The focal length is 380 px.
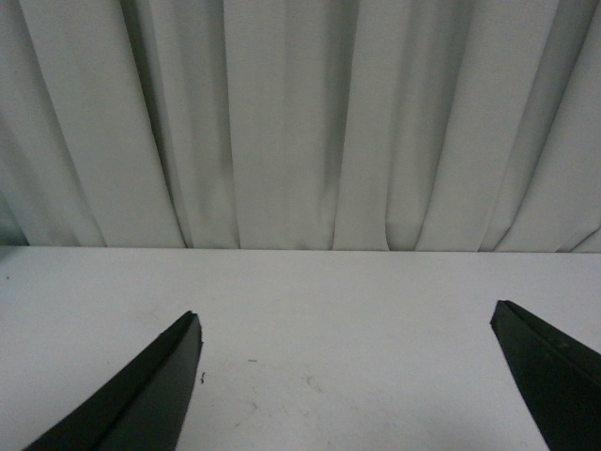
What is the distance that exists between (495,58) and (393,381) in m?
0.357

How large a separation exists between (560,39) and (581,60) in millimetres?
32

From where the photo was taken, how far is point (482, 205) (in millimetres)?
509

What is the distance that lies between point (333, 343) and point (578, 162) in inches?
15.07

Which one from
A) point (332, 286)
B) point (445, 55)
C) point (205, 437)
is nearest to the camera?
point (205, 437)

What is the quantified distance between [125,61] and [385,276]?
16.97 inches

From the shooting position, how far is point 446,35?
0.409 meters

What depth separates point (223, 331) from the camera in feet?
1.483

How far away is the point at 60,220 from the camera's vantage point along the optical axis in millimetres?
575

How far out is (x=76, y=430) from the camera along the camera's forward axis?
0.062m

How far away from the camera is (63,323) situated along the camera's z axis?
0.463 m

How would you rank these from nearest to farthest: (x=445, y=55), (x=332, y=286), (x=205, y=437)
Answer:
(x=205, y=437), (x=445, y=55), (x=332, y=286)

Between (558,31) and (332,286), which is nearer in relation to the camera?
(558,31)

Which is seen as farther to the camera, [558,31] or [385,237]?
[385,237]

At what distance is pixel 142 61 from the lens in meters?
0.445

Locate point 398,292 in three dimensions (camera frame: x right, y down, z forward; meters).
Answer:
(0.134, 0.086, 0.514)

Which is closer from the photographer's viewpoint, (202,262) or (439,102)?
(439,102)

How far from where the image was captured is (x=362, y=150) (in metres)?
0.467

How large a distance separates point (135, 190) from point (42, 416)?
0.290 metres

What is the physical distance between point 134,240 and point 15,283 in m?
0.168

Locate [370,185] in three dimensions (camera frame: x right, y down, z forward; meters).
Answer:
(0.093, -0.060, 0.501)

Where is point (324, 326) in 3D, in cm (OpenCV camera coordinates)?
(2.9, 11.8, 46.0)

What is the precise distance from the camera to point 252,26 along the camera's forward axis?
389 millimetres
